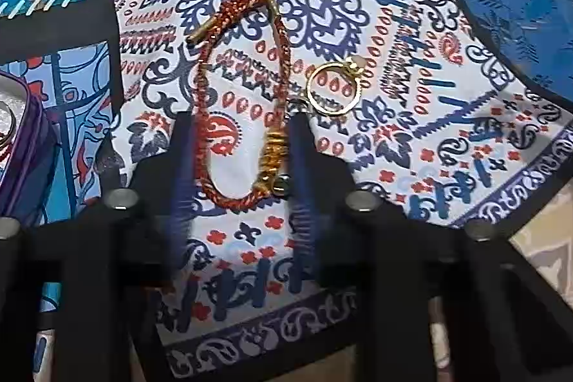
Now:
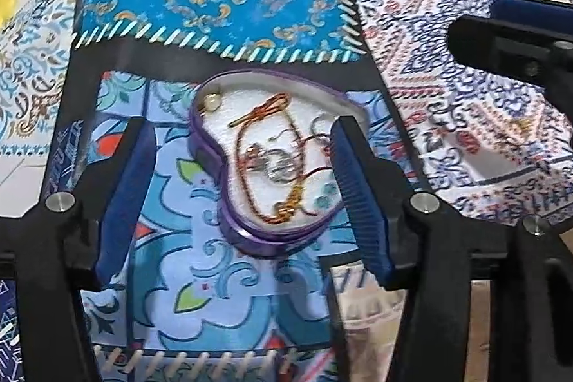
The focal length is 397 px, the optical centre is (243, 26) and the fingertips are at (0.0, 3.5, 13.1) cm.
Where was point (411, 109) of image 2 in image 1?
[135, 72]
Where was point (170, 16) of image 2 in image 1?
out of view
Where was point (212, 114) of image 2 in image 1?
out of view
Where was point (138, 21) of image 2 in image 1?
out of view
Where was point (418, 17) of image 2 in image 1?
out of view
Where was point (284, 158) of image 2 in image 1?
out of view
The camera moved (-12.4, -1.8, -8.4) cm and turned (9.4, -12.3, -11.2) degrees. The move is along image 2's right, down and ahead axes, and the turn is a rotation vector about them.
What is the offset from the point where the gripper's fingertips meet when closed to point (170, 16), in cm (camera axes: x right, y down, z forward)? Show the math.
Same point in image 1: out of view, so can't triangulate
Depth by eye ≈ 27.8 cm
Right of the camera = (x - centre x) × depth / focal length = (170 - 243) × 27.8 / 397 = -5.1 cm
Down from the camera = (y - centre y) × depth / focal length = (16 - 26) × 27.8 / 397 = -0.7 cm
From the fingertips = (right, down, depth) - fingertips = (-5.1, -0.7, 27.8) - (0.0, 3.5, 13.1) = (-5.1, -4.2, 14.7) cm
Is that point where the fingertips would close? no
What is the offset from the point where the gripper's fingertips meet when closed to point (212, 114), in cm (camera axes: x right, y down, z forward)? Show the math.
Same point in image 1: out of view, so can't triangulate
Depth by eye ≈ 21.9 cm
Right of the camera ≈ -1.8 cm
Down from the camera ≈ 5.0 cm
From the fingertips = (right, down, depth) - fingertips = (-1.8, 5.0, 21.9) - (0.0, 3.5, 13.1) = (-1.8, 1.5, 8.8) cm
Is that point where the fingertips would close? no
